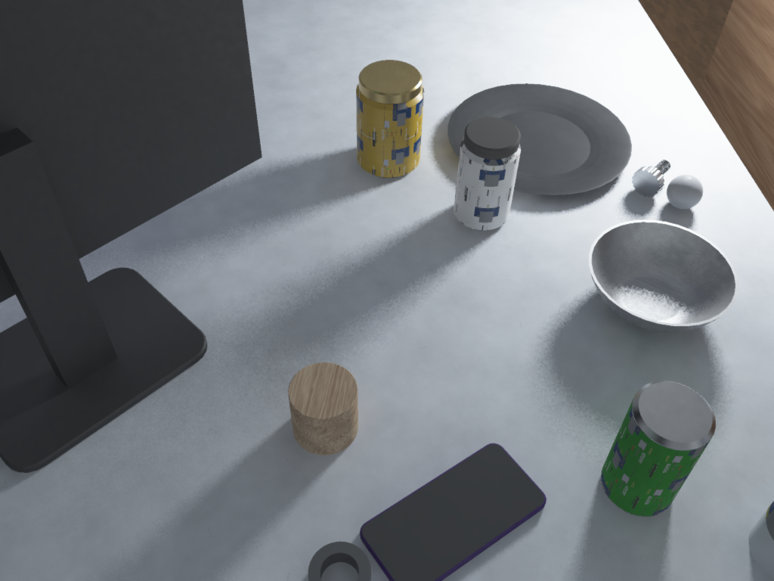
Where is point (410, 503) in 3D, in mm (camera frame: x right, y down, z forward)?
(20, 189, 690)

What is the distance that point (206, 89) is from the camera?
0.718 m

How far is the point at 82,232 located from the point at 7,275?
7.5cm

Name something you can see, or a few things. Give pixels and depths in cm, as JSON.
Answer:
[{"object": "phone", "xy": [453, 517], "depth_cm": 68.1}, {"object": "can", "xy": [657, 447], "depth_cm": 61.3}]

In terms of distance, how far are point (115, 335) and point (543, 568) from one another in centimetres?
48.0

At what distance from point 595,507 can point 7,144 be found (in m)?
0.575

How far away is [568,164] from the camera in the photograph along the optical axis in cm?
102.2

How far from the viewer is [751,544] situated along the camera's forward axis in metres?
0.673

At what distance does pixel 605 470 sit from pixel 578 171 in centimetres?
44.6

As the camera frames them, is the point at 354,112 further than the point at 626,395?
Yes

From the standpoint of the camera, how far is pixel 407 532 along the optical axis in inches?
26.43

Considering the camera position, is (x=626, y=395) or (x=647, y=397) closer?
(x=647, y=397)

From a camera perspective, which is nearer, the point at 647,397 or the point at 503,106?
the point at 647,397

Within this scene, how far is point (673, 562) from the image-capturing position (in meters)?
0.666

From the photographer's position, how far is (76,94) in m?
0.624

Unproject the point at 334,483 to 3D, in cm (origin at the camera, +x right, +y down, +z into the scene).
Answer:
(-4.8, 17.6, 71.0)

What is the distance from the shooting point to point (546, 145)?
104.9cm

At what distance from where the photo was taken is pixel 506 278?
88.8cm
